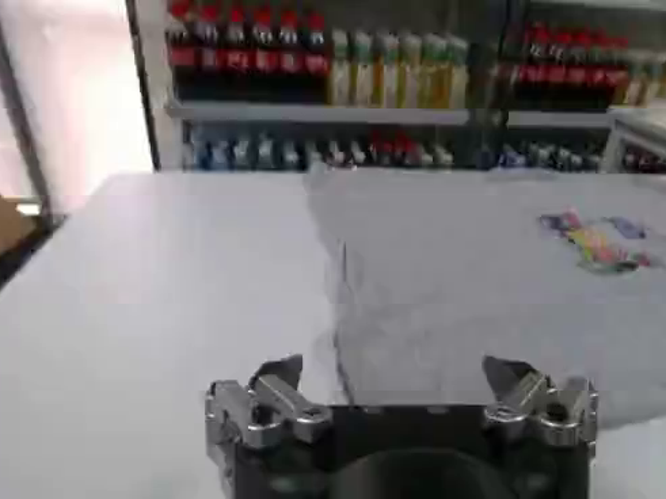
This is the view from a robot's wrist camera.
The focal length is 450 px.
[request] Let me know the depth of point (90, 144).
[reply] about 189.3 cm
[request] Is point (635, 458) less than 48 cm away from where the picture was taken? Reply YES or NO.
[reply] YES
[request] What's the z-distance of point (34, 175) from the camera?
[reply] about 190.0 cm
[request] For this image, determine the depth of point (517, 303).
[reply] about 37.7 cm
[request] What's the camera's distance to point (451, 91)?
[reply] about 133.9 cm
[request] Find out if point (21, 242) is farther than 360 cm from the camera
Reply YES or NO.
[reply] NO
